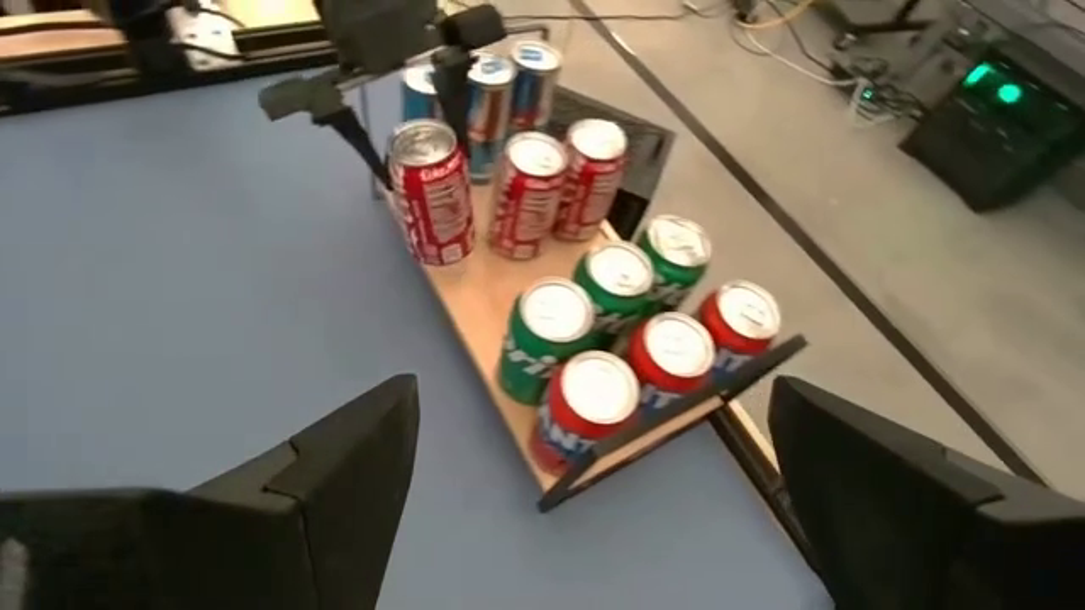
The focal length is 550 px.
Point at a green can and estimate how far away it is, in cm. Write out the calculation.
Location: (551, 319)
Endpoints: (513, 312), (565, 360)
Span in pixels = sqrt((565 - 513)**2 + (360 - 312)**2) = 71 px
Physical span ~ 5.3 cm
Depth = focal length * physical span / span in pixels = 550 * 5.3 / 71 = 41.1 cm
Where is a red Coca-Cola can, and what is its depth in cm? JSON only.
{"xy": [428, 161], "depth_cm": 42.6}
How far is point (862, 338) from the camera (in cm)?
177.1
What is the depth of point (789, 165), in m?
2.201
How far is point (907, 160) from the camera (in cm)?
238.5
